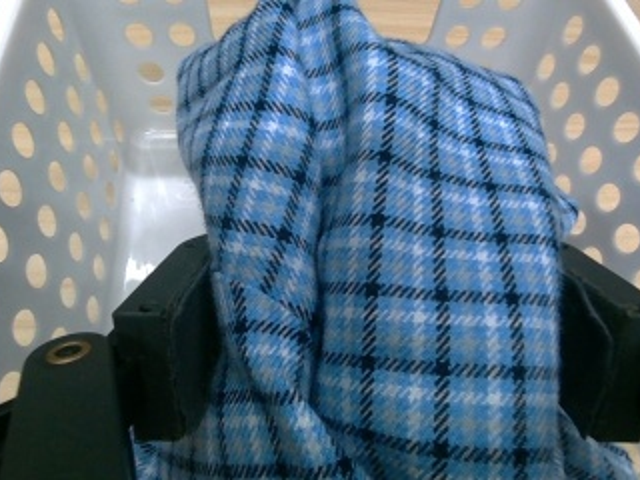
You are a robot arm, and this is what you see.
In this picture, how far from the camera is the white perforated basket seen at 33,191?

It's roughly 0.108 meters from the lens.

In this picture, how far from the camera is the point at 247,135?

It's roughly 0.079 meters from the lens.

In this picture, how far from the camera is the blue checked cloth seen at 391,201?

It's roughly 0.070 meters from the lens.

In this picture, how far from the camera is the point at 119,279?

It's roughly 0.152 meters from the lens.

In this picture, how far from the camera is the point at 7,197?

It's roughly 0.098 meters from the lens.

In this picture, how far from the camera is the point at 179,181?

It's roughly 0.174 meters from the lens.

